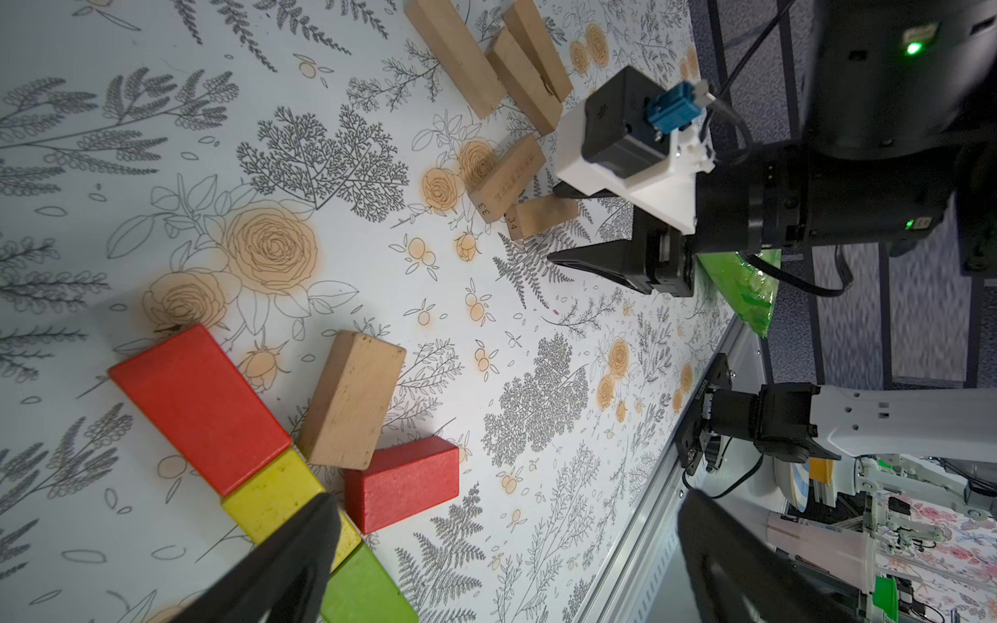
The distance from the camera to the short bare block at [350, 403] is 17.0 cm.
In the real scene, the green block at [368, 593] and the yellow block at [269, 499] are separated by 7.0 cm, point to point.
The short bare block at [350, 403] is approximately 3.7 cm in width.
In this image, the depth of the small red block at [402, 483] is roughly 18.8 cm.
